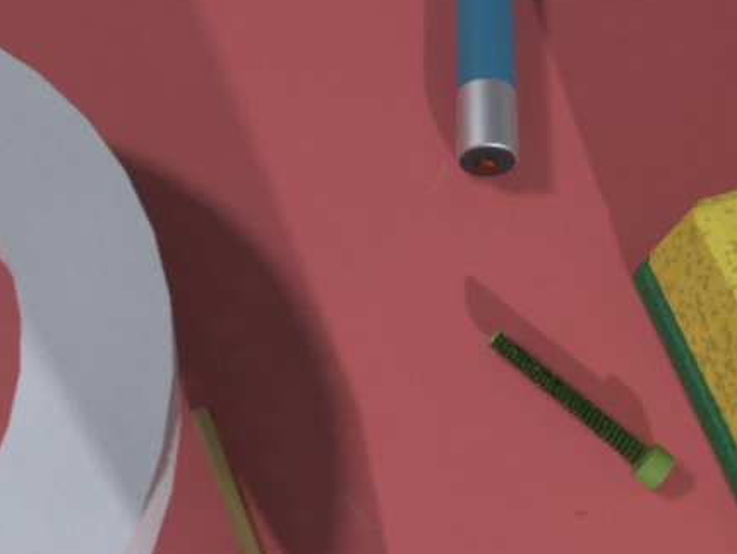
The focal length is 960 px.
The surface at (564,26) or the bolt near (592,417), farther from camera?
The surface at (564,26).
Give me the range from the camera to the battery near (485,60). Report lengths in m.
0.162 meters.
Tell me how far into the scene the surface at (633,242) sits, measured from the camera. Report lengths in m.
0.164 meters.
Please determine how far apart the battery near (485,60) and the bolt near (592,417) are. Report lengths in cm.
6.2 centimeters.
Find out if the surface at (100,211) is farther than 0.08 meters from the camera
Yes.
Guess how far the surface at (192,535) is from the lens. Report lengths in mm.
135 millimeters.
